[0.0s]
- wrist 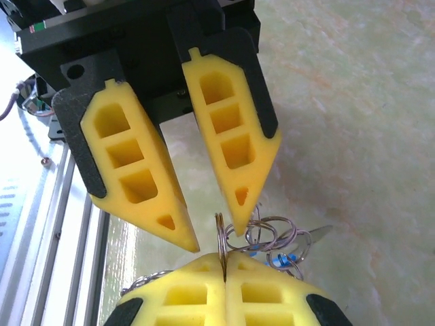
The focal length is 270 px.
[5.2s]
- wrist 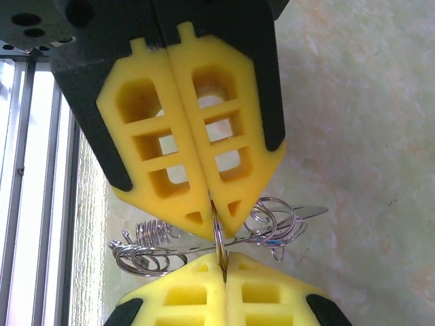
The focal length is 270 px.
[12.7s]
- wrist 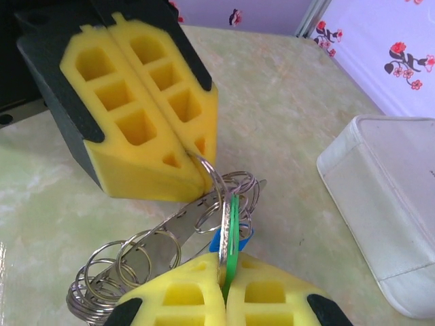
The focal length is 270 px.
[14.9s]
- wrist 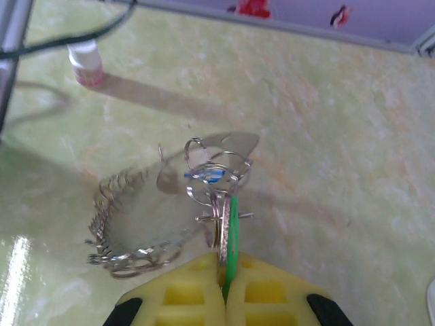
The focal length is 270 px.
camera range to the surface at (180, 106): 309 millimetres
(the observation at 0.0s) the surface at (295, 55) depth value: 411 millimetres
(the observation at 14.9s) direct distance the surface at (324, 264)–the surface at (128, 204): 209 millimetres
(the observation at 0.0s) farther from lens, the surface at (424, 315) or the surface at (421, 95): The surface at (421, 95)
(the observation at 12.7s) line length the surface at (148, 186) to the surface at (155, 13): 63 millimetres
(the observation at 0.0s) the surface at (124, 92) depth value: 89 millimetres
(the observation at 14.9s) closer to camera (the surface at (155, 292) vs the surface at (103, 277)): The surface at (155, 292)
